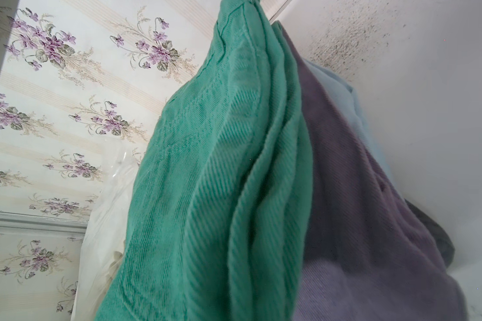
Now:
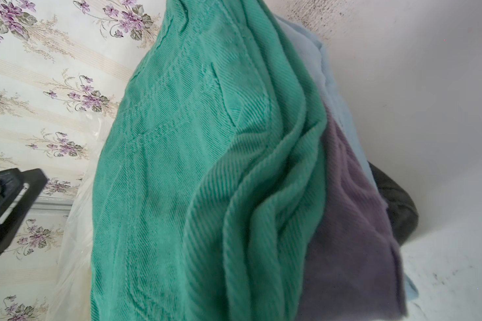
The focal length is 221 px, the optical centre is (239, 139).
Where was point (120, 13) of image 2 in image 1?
[151, 47]
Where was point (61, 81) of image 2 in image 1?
[87, 106]
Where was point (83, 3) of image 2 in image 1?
[118, 38]
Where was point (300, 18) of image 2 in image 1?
[323, 60]
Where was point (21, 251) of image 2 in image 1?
[22, 274]
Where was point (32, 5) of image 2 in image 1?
[73, 38]
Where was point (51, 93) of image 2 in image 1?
[76, 117]
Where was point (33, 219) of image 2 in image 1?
[38, 241]
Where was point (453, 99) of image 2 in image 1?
[475, 143]
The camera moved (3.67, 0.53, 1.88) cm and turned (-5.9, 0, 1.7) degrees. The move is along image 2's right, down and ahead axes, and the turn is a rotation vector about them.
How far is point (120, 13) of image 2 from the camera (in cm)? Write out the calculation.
Same point in image 1: (151, 47)
Lens distortion: small, but non-square pixels can throw off triangulation
Depth ≈ 42.3 cm
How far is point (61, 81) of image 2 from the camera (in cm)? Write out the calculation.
Same point in image 1: (87, 106)
Lens distortion: small
With the camera's turn undone = (87, 106) rotated by (5.9, 0, -1.7) degrees = (83, 87)
Parallax in x = 83 - 61 = 22 px
Pixels from centre = 83 - 239 = -156 px
Depth = (focal length × move right - pixels from centre × move ahead) / parallax = (221 × 3.67 - (-156) × 1.88) / 22 = (811.07 - (-293.28)) / 22 = 1104.35 / 22 = 50.2 cm
